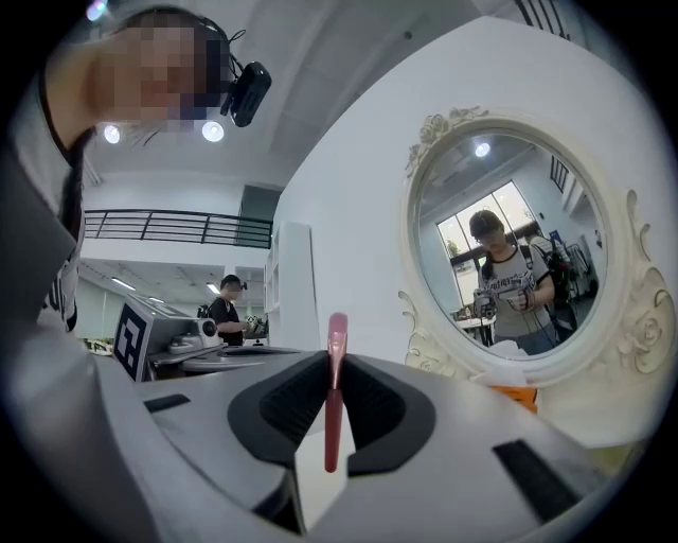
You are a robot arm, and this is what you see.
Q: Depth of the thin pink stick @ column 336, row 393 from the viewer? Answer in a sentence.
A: The distance between the lens and the thin pink stick @ column 336, row 393 is 98 mm.
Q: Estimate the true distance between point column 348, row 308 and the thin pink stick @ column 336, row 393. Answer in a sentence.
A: The straight-line distance between point column 348, row 308 and the thin pink stick @ column 336, row 393 is 673 mm.
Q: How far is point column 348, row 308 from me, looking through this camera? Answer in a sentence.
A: Point column 348, row 308 appears at a camera distance of 763 mm.
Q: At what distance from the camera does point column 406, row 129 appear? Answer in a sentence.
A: Measured from the camera, point column 406, row 129 is 480 mm away.
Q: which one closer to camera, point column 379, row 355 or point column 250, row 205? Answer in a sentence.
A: Of point column 379, row 355 and point column 250, row 205, nearest the camera position is point column 379, row 355.
